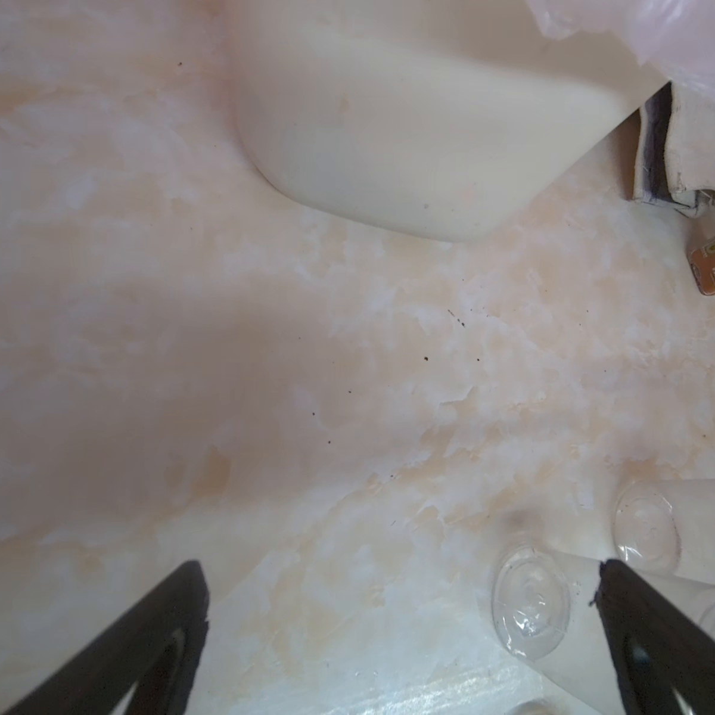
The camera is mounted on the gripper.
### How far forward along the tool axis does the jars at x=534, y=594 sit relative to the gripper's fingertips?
3.2 inches

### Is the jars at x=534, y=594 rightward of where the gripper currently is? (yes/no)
yes

